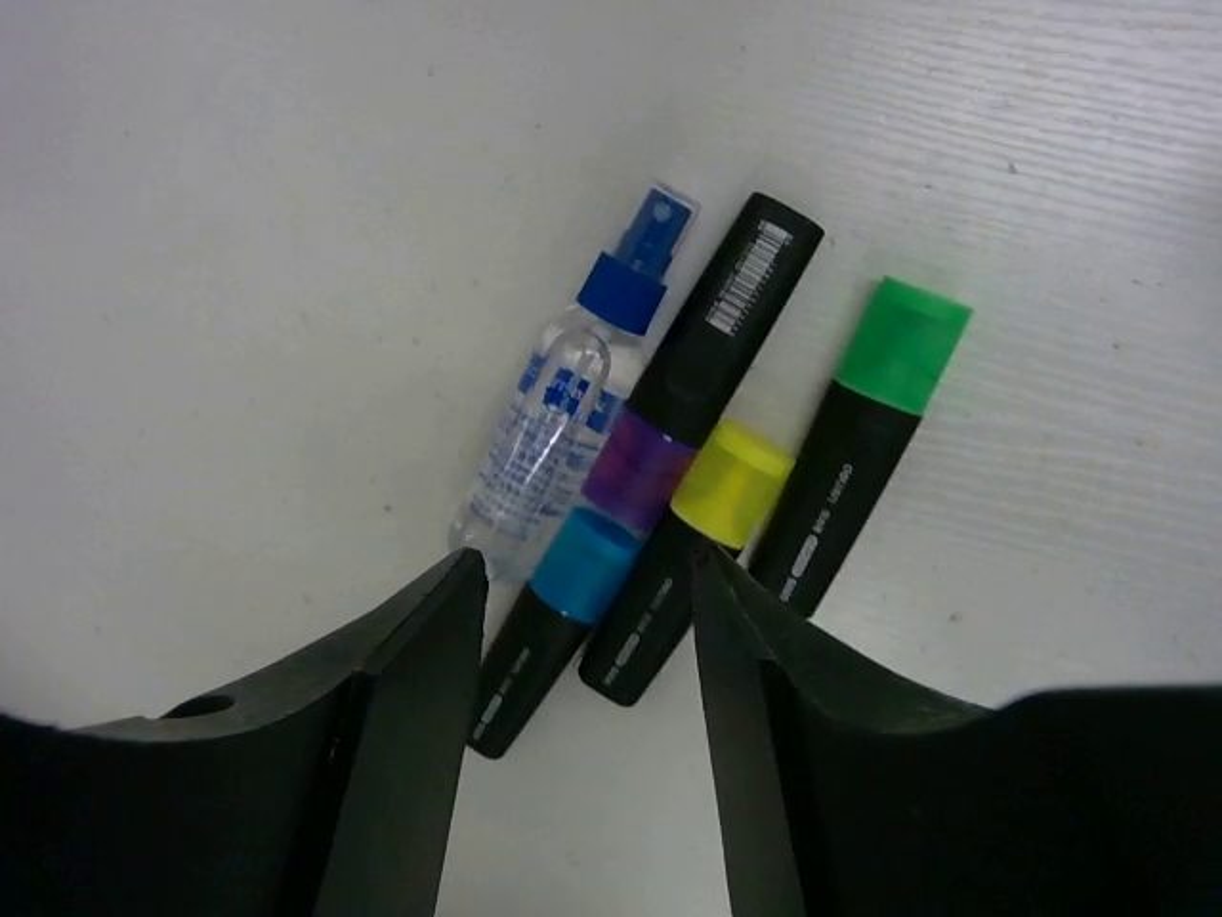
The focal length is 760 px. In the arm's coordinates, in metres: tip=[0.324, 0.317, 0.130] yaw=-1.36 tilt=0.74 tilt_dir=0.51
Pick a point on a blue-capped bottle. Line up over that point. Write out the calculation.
Blue-capped bottle: at (587, 362)
Going straight down, the gripper lands at: (672, 477)
Gap right in the image ≈ -0.026 m
Gap up in the image ≈ 0.035 m
Image right, in the arm's axes = (cos(yaw), sin(yaw)) = (cos(-1.36), sin(-1.36)) = (0.209, -0.978)
Image up, in the arm's axes = (-sin(yaw), cos(yaw)) = (0.978, 0.209)
Move = gap right * image right + gap up * image up = -0.026 * (0.209, -0.978) + 0.035 * (0.978, 0.209) = (0.029, 0.033) m
Target = tip + move = (0.324, 0.317) + (0.029, 0.033) = (0.353, 0.350) m
Length of the move = sqrt(0.029^2 + 0.033^2) = 0.044 m
Lined up already (within 0.02 m)? 0.044 >= 0.02, so no
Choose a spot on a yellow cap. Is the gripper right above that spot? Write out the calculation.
Yellow cap: at (732, 486)
Going straight down, the gripper lands at: (672, 477)
Gap right in the image ≈ 0.019 m
Gap up in the image ≈ -0.002 m
Image right, in the arm's axes = (cos(yaw), sin(yaw)) = (cos(-1.36), sin(-1.36)) = (0.209, -0.978)
Image up, in the arm's axes = (-sin(yaw), cos(yaw)) = (0.978, 0.209)
Move = gap right * image right + gap up * image up = 0.019 * (0.209, -0.978) + (-0.002) * (0.978, 0.209) = (0.002, -0.019) m
Target = tip + move = (0.324, 0.317) + (0.002, -0.019) = (0.326, 0.298) m
Length of the move = sqrt(0.002^2 + (-0.019)^2) = 0.019 m
Lined up (within 0.02 m)? 0.019 < 0.02, so yes
